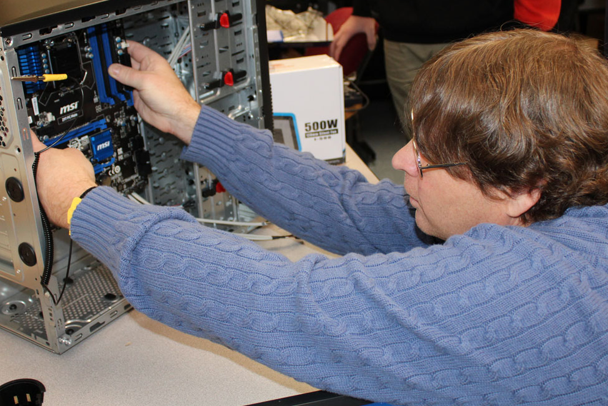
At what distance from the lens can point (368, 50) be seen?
2670 millimetres

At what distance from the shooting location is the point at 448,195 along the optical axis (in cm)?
86

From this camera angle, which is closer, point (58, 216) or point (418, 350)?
point (418, 350)

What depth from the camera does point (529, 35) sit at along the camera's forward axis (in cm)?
82

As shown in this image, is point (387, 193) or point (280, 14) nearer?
point (387, 193)

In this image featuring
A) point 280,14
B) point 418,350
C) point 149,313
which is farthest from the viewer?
point 280,14

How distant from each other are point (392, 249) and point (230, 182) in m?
0.32

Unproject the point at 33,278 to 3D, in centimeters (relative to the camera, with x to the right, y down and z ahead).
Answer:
(-44, 12, 104)

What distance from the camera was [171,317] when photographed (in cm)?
85

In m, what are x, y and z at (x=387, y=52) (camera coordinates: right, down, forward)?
(0.29, -0.53, 2.24)

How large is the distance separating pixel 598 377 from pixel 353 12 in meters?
2.06

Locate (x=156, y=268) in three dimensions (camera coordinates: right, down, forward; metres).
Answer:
(-0.19, 0.08, 0.82)

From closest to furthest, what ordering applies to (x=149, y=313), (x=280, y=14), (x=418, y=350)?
(x=418, y=350)
(x=149, y=313)
(x=280, y=14)

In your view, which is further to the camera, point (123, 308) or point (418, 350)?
point (123, 308)

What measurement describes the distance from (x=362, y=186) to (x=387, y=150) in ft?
8.14

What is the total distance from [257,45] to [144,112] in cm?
31

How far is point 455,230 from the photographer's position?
894 millimetres

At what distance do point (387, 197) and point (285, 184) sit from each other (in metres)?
0.18

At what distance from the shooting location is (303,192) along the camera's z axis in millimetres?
1153

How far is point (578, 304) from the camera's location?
670 mm

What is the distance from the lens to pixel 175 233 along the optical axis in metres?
0.83

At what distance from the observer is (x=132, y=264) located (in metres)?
0.83

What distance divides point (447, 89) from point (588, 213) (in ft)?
0.74
